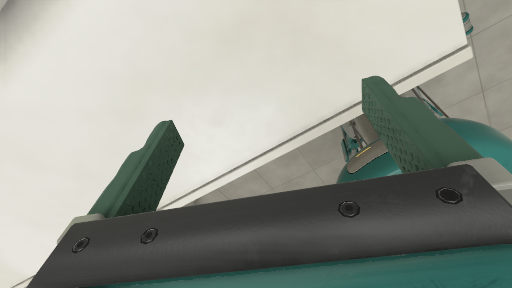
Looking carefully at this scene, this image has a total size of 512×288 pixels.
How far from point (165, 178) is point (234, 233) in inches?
3.43

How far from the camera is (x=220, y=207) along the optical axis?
68 millimetres

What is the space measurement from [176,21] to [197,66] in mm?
49

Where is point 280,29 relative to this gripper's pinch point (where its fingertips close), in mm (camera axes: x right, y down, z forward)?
(20, -100, 108)

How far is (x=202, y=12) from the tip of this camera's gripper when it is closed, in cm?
16.3

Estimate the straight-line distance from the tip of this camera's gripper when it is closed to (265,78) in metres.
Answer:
0.151

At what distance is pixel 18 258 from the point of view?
0.551 metres

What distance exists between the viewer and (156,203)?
122 mm

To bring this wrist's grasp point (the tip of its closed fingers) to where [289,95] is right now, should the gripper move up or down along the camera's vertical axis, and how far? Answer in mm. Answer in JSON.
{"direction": "up", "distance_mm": 40}

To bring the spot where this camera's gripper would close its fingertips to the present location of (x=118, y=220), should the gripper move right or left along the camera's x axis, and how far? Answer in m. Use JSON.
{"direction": "left", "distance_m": 0.045}

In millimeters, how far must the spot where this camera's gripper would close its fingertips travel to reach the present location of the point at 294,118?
176

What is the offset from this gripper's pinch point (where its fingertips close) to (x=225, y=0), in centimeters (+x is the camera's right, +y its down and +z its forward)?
(-3.5, -12.1, 9.4)

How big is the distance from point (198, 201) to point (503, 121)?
180.1 centimetres

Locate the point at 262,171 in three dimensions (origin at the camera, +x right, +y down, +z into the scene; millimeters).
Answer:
(40, 169, 1566)

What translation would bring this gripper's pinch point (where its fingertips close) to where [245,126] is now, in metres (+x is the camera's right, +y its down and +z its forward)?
(-0.019, -0.005, 0.179)

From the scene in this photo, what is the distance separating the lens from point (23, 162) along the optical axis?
38.1 centimetres

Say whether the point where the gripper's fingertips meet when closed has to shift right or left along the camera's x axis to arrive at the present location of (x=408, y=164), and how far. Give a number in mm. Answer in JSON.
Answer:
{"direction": "right", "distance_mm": 52}

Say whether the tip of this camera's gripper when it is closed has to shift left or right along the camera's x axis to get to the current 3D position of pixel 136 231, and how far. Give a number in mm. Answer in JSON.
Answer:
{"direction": "left", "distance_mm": 37}

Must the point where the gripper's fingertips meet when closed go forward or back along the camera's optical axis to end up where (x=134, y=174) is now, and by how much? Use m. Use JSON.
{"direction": "back", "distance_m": 0.036}

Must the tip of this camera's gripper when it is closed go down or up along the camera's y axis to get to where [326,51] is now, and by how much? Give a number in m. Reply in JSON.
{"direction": "up", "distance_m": 0.081}
